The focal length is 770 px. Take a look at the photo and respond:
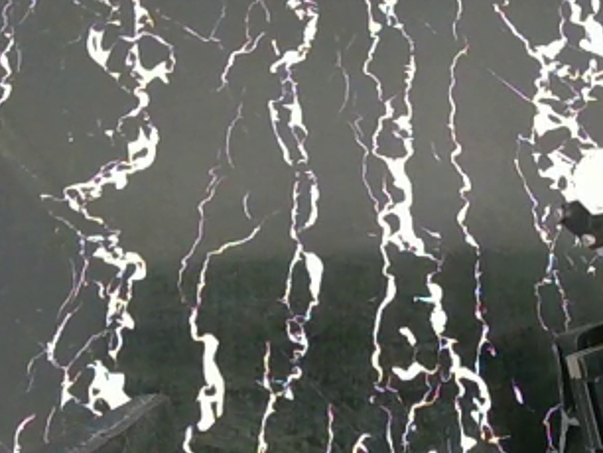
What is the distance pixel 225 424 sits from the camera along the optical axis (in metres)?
0.409

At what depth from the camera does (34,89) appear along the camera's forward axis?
1.614 ft

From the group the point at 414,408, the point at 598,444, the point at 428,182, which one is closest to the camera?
the point at 598,444

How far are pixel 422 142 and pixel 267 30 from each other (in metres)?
0.121

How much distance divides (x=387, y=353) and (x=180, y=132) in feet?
0.591

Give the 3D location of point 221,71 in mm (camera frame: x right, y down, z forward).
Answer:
(-47, -92, 492)

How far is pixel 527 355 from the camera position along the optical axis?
41.5 cm

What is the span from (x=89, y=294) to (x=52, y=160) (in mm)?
86

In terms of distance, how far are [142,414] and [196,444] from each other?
28.0cm

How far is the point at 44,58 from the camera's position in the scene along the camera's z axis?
0.500 meters

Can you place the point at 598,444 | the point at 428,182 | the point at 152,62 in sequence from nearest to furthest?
1. the point at 598,444
2. the point at 428,182
3. the point at 152,62

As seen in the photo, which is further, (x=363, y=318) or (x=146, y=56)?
(x=146, y=56)

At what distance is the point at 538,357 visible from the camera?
414 millimetres

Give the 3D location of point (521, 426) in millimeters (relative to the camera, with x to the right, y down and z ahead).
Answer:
(120, 109, 400)

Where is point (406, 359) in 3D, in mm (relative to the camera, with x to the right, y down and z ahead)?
(58, 74, 418)

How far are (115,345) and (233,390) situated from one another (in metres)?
0.069

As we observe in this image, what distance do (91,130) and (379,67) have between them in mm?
176

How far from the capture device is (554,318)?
1.385 feet

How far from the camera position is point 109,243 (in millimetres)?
452

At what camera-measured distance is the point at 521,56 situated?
1.602 ft

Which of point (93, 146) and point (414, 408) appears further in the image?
point (93, 146)

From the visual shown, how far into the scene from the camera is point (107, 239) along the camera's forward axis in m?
0.453

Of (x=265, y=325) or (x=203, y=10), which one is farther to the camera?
(x=203, y=10)
